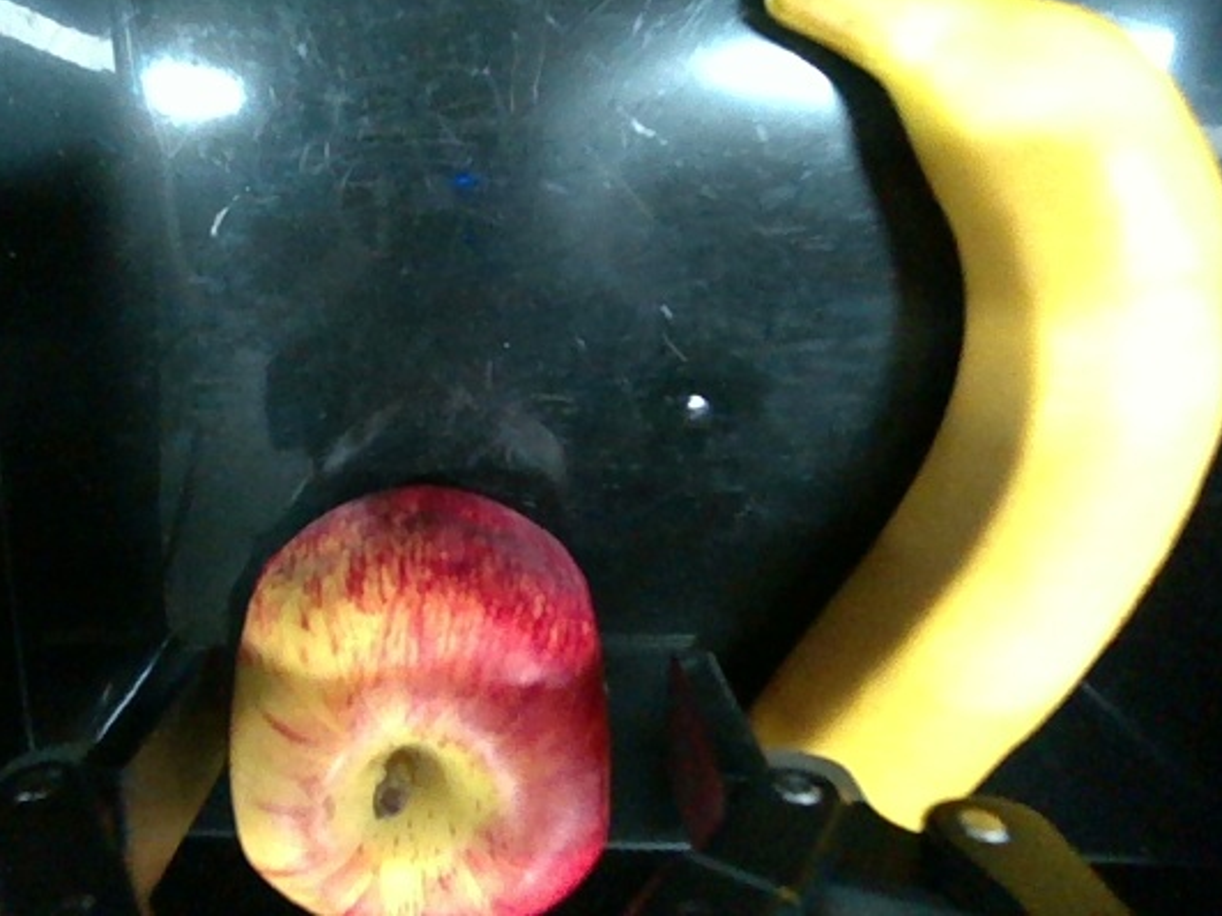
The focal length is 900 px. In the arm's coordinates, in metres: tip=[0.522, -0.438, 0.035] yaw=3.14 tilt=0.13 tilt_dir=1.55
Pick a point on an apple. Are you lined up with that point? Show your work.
Apple: pixel (419, 696)
Spot straight below the gripper: (443, 710)
Gap right in the image: about 0.000 m
Gap up in the image: about 0.024 m
Image right, in the arm's axes = (cos(yaw), sin(yaw)) = (cos(3.14), sin(3.14)) = (-1.000, 0.002)
Image up, in the arm's axes = (-sin(yaw), cos(yaw)) = (-0.002, -1.000)
Move = gap right * image right + gap up * image up = 0.000 * (-1.000, 0.002) + 0.024 * (-0.002, -1.000) = (0.000, -0.024) m
New position = tip + move = (0.522, -0.438) + (0.000, -0.024) = (0.522, -0.462) m
Distance to move = sqrt(0.000^2 + (-0.024)^2) = 0.024 m
Lined up (within 0.02 m)? 0.024 >= 0.02, so no
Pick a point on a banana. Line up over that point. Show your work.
Banana: pixel (1045, 390)
Spot straight below the gripper: (443, 710)
Gap right in the image: about 0.104 m
Gap up in the image: about 0.058 m
Image right, in the arm's axes = (cos(yaw), sin(yaw)) = (cos(3.14), sin(3.14)) = (-1.000, 0.002)
Image up, in the arm's axes = (-sin(yaw), cos(yaw)) = (-0.002, -1.000)
Move = gap right * image right + gap up * image up = 0.104 * (-1.000, 0.002) + 0.058 * (-0.002, -1.000) = (-0.104, -0.058) m
New position = tip + move = (0.522, -0.438) + (-0.104, -0.058) = (0.418, -0.496) m
Distance to move = sqrt((-0.104)^2 + (-0.058)^2) = 0.119 m
Already lined up (within 0.02 m)? 0.119 >= 0.02, so no
